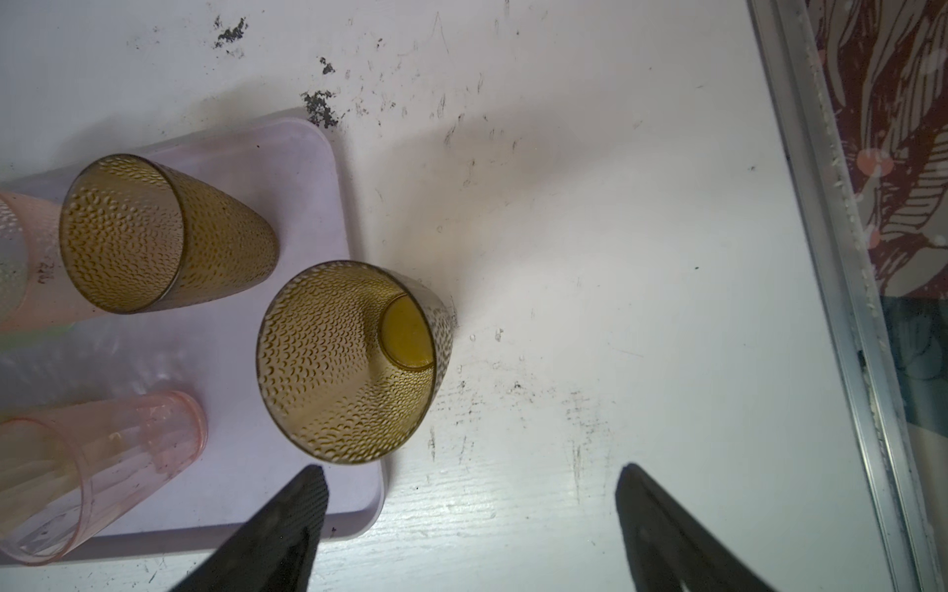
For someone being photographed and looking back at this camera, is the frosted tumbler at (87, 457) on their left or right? Right.
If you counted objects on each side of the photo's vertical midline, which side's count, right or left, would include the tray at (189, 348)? Left.
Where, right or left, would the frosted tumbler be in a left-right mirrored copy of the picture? Right.
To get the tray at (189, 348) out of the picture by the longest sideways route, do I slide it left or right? Right.
